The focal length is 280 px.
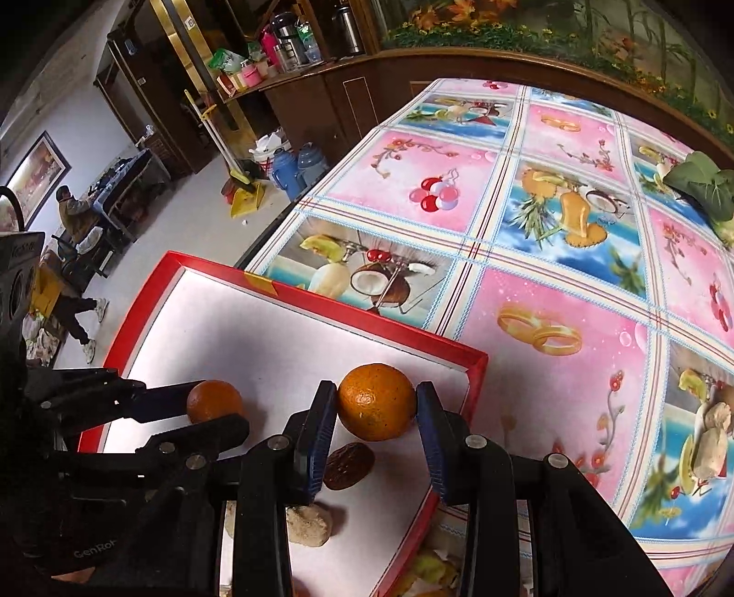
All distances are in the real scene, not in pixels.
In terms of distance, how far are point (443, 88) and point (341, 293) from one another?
0.387 m

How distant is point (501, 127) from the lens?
251 mm

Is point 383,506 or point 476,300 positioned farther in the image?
point 476,300

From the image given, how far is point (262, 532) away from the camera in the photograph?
4.4 cm

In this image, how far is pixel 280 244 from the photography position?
0.693 feet

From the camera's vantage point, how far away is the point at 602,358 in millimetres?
122

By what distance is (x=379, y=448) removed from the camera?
12.8 cm

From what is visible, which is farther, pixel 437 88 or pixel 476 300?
pixel 437 88

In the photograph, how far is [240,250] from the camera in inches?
58.38

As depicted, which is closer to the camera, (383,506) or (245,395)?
(383,506)

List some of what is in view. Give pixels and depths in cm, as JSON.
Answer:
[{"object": "brighter orange", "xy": [377, 402], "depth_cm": 11.0}]

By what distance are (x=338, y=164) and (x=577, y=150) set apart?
0.267m

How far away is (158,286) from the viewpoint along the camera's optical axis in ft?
0.652

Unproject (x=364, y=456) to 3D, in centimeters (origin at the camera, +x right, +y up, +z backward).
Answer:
(-0.4, -6.3, -11.6)

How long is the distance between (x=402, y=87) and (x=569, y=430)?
4.395ft

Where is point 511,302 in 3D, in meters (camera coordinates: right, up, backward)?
(0.082, 0.008, -0.155)

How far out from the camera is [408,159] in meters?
0.240

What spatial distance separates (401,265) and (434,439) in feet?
0.414
